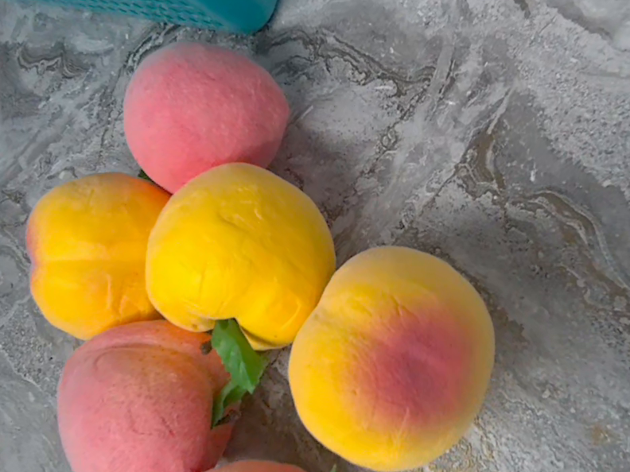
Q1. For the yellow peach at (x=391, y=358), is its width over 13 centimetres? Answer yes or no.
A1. No.

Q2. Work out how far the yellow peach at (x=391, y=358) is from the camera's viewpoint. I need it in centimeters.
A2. 17.7

